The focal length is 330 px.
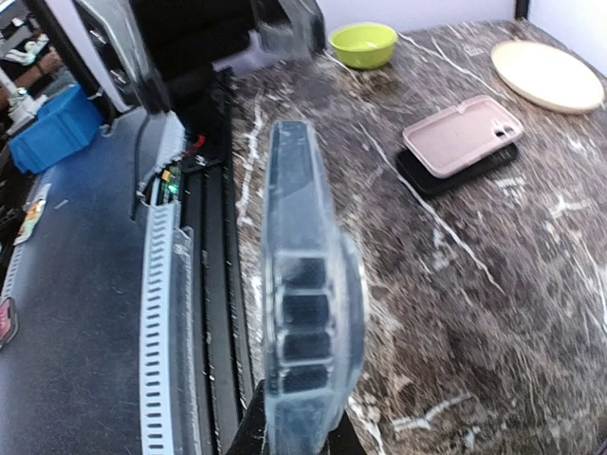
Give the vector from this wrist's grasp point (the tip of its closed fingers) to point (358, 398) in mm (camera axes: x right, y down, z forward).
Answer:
(52, 88, 146)

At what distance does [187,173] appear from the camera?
44.3cm

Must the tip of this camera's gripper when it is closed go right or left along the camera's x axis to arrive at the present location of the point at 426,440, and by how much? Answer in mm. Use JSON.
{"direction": "right", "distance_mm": 104}

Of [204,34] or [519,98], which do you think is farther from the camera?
[519,98]

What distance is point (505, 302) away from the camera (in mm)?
248

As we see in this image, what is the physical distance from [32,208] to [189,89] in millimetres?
450

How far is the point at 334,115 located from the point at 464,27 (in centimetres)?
40.8

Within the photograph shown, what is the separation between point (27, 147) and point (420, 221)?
78.9 centimetres

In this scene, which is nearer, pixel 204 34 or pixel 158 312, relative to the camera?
pixel 204 34

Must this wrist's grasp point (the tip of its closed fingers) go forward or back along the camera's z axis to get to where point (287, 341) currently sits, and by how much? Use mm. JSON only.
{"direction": "back", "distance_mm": 46}

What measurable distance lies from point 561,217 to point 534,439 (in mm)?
229

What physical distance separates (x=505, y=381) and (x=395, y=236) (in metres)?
0.176

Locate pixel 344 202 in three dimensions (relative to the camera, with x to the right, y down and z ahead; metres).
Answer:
(0.055, -0.028, 0.353)

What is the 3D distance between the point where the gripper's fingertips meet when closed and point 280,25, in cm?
15.3

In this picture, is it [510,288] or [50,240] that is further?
[50,240]

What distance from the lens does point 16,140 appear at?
0.527 metres

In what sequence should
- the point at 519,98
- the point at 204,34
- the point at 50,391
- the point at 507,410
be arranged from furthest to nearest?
the point at 519,98 > the point at 50,391 > the point at 507,410 > the point at 204,34

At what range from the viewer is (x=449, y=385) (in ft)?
0.740

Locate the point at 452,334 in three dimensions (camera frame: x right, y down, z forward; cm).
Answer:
(13.6, 9.1, 24.8)

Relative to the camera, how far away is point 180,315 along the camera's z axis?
32.1 cm

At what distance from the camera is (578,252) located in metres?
0.247

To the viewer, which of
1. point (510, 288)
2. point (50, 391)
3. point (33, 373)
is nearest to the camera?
point (510, 288)

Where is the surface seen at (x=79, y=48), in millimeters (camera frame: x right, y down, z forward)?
(-433, -361, 486)

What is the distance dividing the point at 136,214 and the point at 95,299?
13.3 cm

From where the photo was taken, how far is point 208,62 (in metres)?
0.148

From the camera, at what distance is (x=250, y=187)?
15.77 inches

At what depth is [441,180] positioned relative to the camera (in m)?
0.329
